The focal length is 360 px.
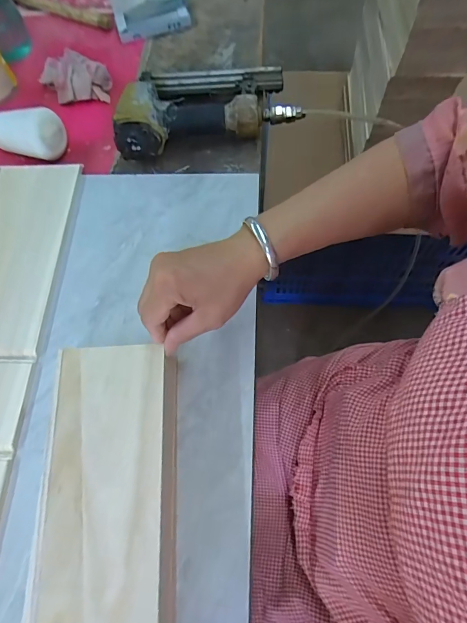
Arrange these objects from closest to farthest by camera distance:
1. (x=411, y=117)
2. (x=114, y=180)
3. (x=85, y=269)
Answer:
(x=85, y=269) → (x=114, y=180) → (x=411, y=117)

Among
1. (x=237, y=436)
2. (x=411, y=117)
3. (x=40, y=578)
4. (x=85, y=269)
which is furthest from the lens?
(x=411, y=117)

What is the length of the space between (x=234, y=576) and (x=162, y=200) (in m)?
0.429

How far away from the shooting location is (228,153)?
1.682 ft

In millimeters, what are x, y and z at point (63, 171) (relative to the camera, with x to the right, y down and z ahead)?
(-235, -193, 505)

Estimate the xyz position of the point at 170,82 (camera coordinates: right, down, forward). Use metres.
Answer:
(-0.093, -0.341, 0.545)

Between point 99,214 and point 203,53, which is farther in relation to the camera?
point 203,53

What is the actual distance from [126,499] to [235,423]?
0.123 m

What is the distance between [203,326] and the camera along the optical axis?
32.1cm

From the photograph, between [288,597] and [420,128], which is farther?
[288,597]

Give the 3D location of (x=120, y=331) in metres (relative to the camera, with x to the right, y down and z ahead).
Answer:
(-0.129, 0.024, 0.416)

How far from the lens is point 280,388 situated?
0.485 meters

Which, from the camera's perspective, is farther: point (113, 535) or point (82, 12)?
point (82, 12)

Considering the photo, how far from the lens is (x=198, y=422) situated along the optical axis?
0.368 m

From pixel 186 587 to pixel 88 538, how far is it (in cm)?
10.8

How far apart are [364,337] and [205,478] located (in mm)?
899

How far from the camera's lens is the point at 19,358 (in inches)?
15.93

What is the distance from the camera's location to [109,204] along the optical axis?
0.485 m

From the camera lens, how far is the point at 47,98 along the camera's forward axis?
0.608m

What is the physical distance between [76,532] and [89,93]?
1.961ft

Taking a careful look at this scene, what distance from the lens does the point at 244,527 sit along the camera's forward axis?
1.102 feet

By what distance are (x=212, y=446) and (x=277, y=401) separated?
0.143 m

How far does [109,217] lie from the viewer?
47.7 cm
